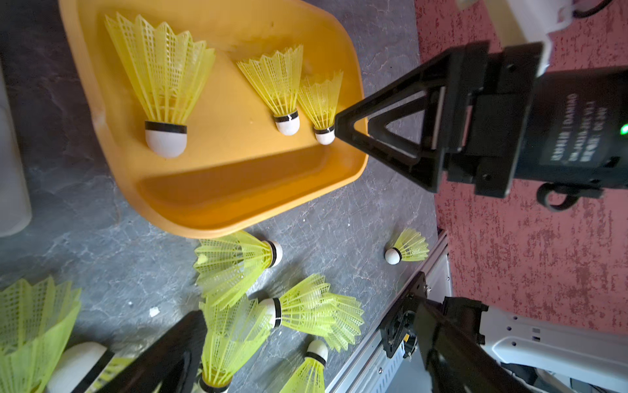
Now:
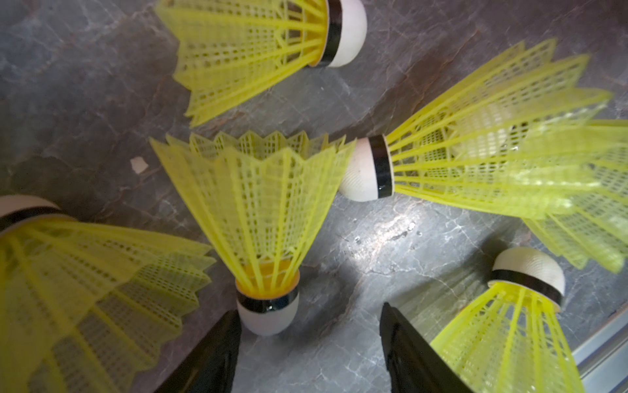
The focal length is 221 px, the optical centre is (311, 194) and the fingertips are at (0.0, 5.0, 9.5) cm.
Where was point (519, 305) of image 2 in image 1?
[313, 367]
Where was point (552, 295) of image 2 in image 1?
[322, 362]
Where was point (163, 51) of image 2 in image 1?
[187, 249]
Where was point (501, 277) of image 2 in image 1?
[308, 355]
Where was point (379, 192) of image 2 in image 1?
[275, 325]
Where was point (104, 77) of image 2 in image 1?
[149, 261]
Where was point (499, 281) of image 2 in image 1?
[308, 357]
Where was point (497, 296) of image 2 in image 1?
[306, 364]
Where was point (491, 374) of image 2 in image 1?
out of view
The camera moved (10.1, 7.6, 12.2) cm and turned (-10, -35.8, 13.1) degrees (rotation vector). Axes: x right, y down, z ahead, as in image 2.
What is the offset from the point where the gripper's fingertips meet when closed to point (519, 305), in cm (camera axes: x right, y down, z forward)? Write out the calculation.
Match in image 1: (313, 367)
Lens distortion: small, but non-square pixels can throw off triangulation
Estimated depth ≈ 10.0 cm
Right of the camera ≈ 9.5 cm
Down from the camera ≈ 4.7 cm
Offset = (right, down, depth) - fingertips = (9.5, 4.7, 10.0) - (0.0, 5.0, 9.5) = (9.5, -0.3, 0.5) cm
Between the fingers? no
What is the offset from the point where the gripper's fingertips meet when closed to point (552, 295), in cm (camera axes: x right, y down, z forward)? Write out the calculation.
Match in image 1: (322, 362)
Lens distortion: small, but non-square pixels can throw off triangulation
Estimated depth ≈ 10.0 cm
Right of the camera ≈ 11.0 cm
Down from the camera ≈ 4.3 cm
Offset = (right, down, depth) - fingertips = (11.0, 4.3, 10.0) - (0.0, 5.0, 9.5) = (11.0, -0.7, 0.5) cm
Between the fingers? no
